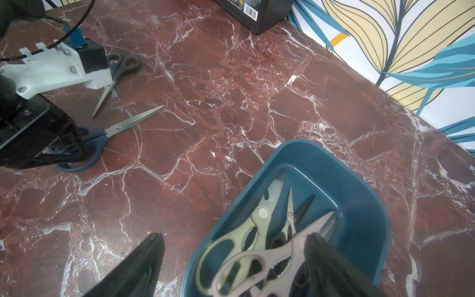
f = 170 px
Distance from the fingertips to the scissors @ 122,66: 36 cm.
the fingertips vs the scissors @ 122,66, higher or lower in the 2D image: Lower.
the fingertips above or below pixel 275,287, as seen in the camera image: Above.
